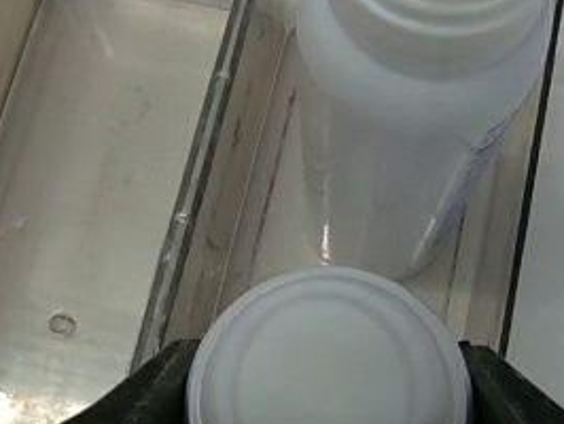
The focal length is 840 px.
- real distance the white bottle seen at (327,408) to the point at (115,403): 1.1 inches
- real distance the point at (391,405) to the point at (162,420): 1.2 inches
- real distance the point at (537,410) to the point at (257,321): 1.5 inches
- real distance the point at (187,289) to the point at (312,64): 3.3 inches
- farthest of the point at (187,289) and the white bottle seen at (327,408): the point at (187,289)
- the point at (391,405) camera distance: 4.3 inches
